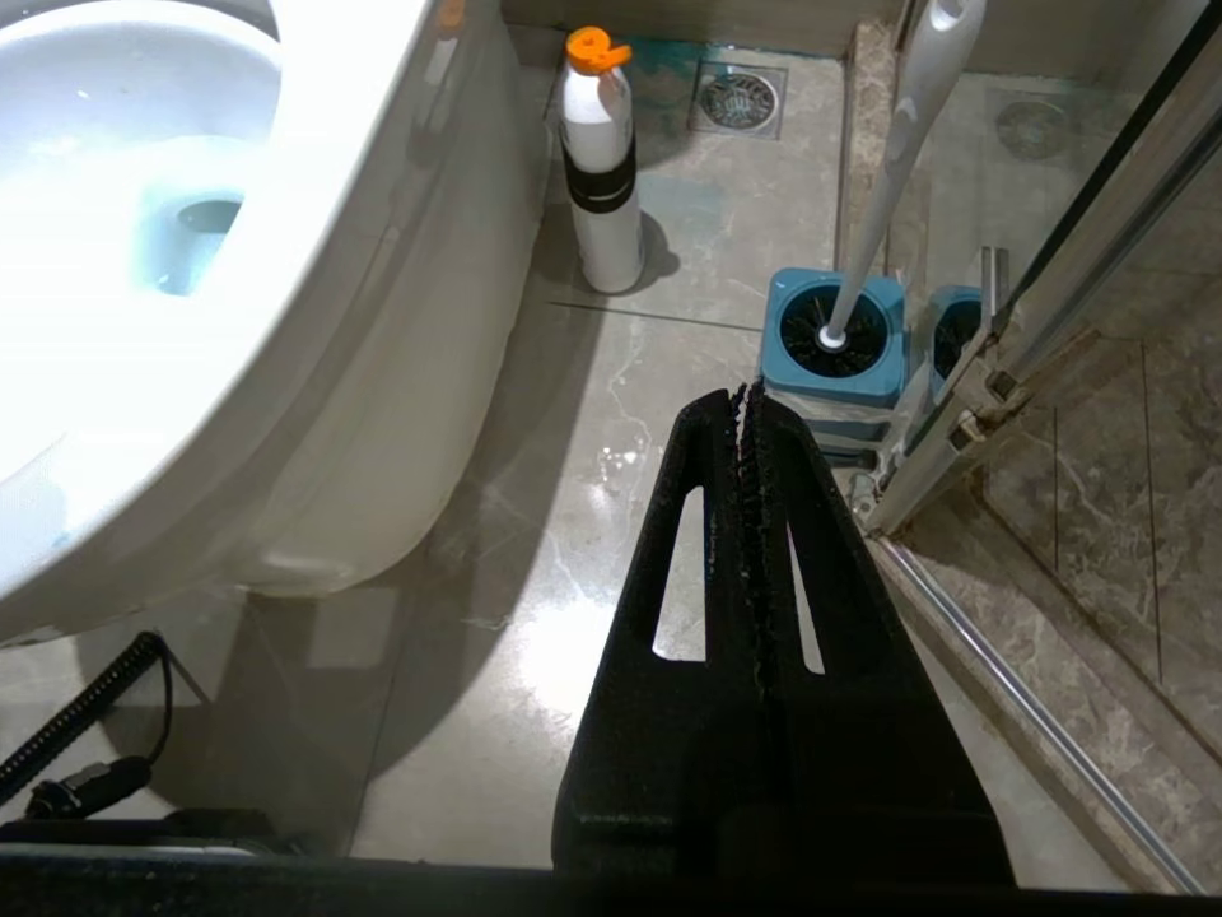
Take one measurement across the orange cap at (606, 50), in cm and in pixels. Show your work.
Actual size ≈ 4.6 cm
Endpoints: (567, 50), (630, 50)
Size in pixels = 630 - 567 = 63 px
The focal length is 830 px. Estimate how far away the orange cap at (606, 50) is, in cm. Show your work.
Depth = focal length * actual size / size in pixels = 830 * 4.6 / 63 = 60.6 cm
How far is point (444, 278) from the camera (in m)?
0.66
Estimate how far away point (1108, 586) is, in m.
0.68
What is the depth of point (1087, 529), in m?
0.70
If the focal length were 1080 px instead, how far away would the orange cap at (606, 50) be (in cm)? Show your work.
Depth = focal length * actual size / size in pixels = 1080 * 4.6 / 63 = 78.9 cm
